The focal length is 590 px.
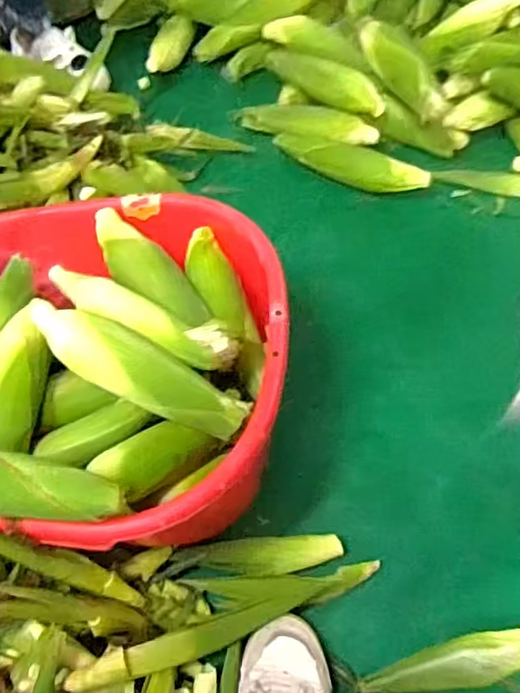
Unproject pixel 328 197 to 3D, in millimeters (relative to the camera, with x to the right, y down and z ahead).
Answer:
(118, -258, 1111)

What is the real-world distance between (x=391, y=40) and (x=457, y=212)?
31.0 cm

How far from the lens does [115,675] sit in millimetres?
572

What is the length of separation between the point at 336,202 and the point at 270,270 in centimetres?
44.5

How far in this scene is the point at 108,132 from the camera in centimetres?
106.2

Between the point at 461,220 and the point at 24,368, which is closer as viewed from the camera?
the point at 24,368

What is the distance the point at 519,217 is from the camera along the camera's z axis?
1.062 m

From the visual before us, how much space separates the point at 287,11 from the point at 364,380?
0.748m

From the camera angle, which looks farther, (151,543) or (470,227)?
(470,227)

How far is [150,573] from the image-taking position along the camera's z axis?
0.690 m

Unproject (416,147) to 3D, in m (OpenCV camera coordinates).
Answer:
(0.275, -0.346, 1.142)

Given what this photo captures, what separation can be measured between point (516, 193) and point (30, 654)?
3.372 feet

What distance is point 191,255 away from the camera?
763mm

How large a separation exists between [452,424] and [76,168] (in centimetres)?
71.8

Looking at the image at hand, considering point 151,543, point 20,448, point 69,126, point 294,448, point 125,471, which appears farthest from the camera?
point 69,126

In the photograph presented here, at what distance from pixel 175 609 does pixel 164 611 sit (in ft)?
0.050

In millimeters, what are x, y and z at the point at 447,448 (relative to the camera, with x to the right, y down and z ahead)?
(253, 144, 813)

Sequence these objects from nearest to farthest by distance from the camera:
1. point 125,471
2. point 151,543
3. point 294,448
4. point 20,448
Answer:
point 125,471 < point 20,448 < point 151,543 < point 294,448

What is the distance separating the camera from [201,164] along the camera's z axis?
110.5 cm

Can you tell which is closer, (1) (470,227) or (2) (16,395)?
(2) (16,395)

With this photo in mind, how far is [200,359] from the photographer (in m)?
0.625

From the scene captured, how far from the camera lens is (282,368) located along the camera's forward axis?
0.626 m

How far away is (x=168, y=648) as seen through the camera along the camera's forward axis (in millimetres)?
603
